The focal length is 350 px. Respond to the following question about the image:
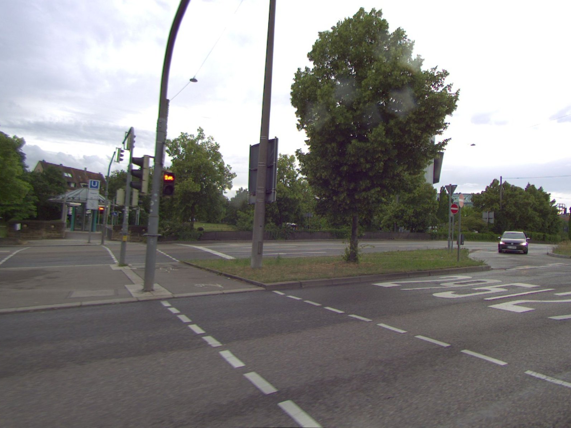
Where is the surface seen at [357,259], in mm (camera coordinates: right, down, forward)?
(2933, 1782, 14241)

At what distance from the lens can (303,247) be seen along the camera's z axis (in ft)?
76.8

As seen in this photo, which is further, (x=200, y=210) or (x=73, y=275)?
(x=200, y=210)

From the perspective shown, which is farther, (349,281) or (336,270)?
(336,270)

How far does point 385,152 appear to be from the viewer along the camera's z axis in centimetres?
1155

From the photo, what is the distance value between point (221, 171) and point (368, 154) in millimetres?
22245

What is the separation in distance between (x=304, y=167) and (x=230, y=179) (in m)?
19.3

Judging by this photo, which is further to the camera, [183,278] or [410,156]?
[410,156]

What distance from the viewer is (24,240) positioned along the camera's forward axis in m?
25.7

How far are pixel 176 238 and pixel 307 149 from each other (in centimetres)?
1862

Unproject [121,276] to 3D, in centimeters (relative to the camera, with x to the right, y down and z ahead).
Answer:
(-490, 179, 1051)

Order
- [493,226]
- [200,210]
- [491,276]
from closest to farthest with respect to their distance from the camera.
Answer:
[491,276] → [200,210] → [493,226]

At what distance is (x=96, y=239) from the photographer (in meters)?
30.4

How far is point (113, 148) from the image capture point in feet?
74.0

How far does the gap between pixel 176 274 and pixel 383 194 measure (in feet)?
26.1

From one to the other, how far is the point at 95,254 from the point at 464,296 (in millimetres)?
16308

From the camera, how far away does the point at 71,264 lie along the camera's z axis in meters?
13.8

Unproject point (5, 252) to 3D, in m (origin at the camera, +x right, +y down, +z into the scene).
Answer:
(-13.71, 1.82, 17.31)

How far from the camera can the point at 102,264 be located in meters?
13.9

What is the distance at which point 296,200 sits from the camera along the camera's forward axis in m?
34.8

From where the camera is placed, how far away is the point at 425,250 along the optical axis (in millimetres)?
20571

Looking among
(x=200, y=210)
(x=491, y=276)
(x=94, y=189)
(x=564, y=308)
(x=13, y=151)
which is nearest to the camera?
(x=564, y=308)

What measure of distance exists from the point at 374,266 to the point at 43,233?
28.1 meters
